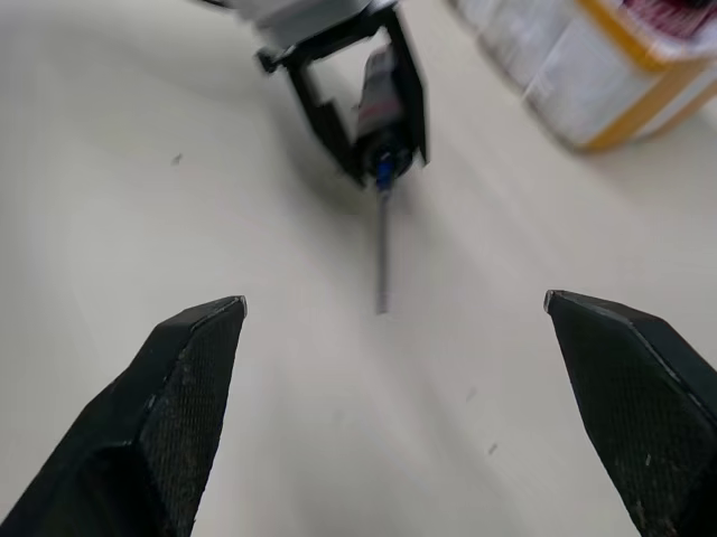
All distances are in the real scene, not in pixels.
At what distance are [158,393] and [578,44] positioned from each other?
1.243 feet

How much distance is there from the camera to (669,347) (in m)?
0.07

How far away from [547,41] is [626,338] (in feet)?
1.15

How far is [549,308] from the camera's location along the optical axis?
0.337 ft

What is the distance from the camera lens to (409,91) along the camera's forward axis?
221mm

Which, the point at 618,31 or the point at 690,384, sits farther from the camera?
the point at 618,31

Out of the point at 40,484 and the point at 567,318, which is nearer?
the point at 40,484

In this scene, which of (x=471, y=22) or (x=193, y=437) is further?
(x=471, y=22)

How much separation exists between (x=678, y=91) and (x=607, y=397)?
14.34 inches

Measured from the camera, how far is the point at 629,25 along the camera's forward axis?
0.29m

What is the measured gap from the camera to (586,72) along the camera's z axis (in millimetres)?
332

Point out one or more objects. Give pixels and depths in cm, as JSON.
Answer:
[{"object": "screwdriver", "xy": [382, 106], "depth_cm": 23.1}]

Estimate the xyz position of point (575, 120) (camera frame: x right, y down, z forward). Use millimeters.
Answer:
(181, -121, 357)

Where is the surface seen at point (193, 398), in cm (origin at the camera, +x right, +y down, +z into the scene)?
(-2.6, 2.1, 7.2)

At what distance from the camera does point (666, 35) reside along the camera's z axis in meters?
0.30

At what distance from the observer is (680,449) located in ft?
0.20

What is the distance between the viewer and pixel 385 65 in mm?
239

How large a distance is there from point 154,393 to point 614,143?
16.95 inches
